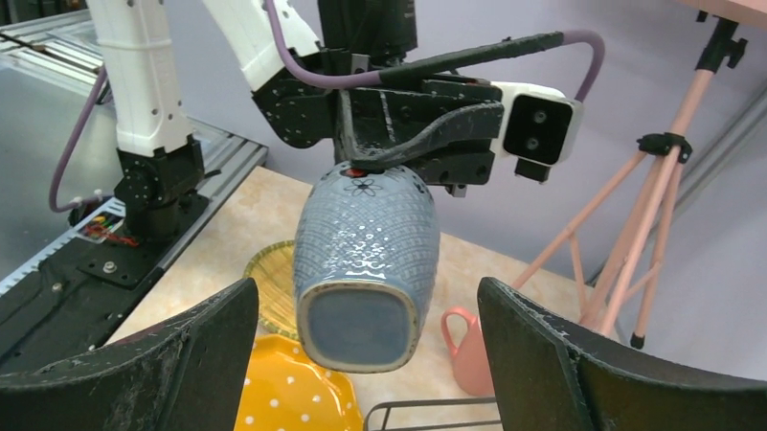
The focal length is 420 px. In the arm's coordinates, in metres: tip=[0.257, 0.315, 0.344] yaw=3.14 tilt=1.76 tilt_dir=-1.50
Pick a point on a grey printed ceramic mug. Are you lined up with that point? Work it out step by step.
Grey printed ceramic mug: at (367, 234)
Spot straight below the gripper: (369, 289)
Offset right in the picture ≈ -0.006 m
Offset up in the picture ≈ 0.012 m
Picture right, in the arm's axes = (cos(yaw), sin(yaw)) = (cos(3.14), sin(3.14)) = (-1.000, 0.002)
Picture up, in the arm's axes = (-sin(yaw), cos(yaw)) = (-0.002, -1.000)
Move = offset right × picture right + offset up × picture up = -0.006 × (-1.000, 0.002) + 0.012 × (-0.002, -1.000) = (0.006, -0.012) m
Target = tip + move = (0.257, 0.315) + (0.006, -0.012) = (0.263, 0.303) m
Distance to move = √(0.006² + (-0.012)²) = 0.013 m
Lined up (within 0.02 m)? 0.013 < 0.02, so yes
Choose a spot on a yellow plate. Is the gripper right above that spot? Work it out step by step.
Yellow plate: at (268, 268)
Spot straight below the gripper: (369, 289)
Offset right in the picture ≈ -0.040 m
Offset up in the picture ≈ 0.306 m
Picture right, in the arm's axes = (cos(yaw), sin(yaw)) = (cos(3.14), sin(3.14)) = (-1.000, 0.002)
Picture up, in the arm's axes = (-sin(yaw), cos(yaw)) = (-0.002, -1.000)
Move = offset right × picture right + offset up × picture up = -0.040 × (-1.000, 0.002) + 0.306 × (-0.002, -1.000) = (0.039, -0.306) m
Target = tip + move = (0.257, 0.315) + (0.039, -0.306) = (0.296, 0.009) m
Distance to move = √(0.039² + (-0.306)²) = 0.308 m
Lined up (within 0.02 m)? 0.308 ≥ 0.02, so no
